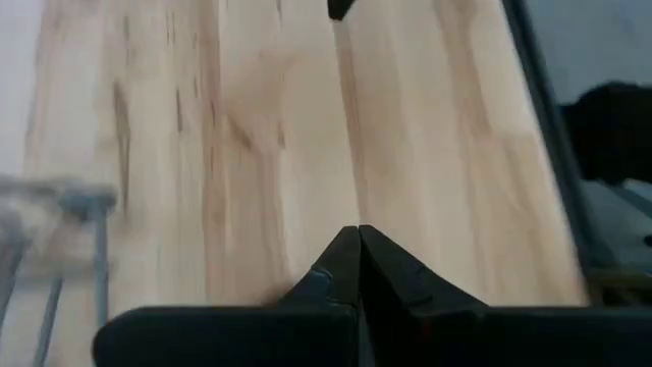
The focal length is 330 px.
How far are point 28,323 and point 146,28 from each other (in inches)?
8.36

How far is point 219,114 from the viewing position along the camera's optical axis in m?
0.231

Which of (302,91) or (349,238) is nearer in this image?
(349,238)

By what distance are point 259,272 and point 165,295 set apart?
0.184ft

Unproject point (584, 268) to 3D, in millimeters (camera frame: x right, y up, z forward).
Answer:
(167, -53, 213)

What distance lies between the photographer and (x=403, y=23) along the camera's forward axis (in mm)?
263

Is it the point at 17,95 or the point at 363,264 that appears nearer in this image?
the point at 363,264

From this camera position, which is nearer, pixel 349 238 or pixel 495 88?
pixel 349 238

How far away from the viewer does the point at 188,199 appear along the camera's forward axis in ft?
0.695

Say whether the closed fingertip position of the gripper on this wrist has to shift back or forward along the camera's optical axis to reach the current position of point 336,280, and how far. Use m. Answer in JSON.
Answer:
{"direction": "back", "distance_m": 0.042}

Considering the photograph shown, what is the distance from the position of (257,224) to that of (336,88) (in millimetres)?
114

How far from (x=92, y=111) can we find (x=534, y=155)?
12.36 inches

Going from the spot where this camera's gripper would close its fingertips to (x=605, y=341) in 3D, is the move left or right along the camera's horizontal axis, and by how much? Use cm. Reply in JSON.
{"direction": "right", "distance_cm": 2.1}

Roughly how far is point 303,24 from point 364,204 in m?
0.150

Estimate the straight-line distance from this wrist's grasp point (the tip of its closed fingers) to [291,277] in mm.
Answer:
105

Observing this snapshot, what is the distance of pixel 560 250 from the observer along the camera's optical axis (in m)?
0.217

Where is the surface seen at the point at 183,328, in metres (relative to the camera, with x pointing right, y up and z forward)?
(-0.016, -0.015, 0.035)

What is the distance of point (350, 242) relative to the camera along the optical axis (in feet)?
0.297

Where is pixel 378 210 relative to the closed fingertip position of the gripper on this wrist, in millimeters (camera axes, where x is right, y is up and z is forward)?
(23, 4, 109)

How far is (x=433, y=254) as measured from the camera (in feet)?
0.695

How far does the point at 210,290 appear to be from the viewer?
19.7cm

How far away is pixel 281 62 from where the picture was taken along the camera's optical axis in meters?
0.246

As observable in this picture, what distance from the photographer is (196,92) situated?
23.5 centimetres

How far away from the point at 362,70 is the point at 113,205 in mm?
194

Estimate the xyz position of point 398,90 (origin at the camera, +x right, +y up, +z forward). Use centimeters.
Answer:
(5.2, 7.2, 24.6)
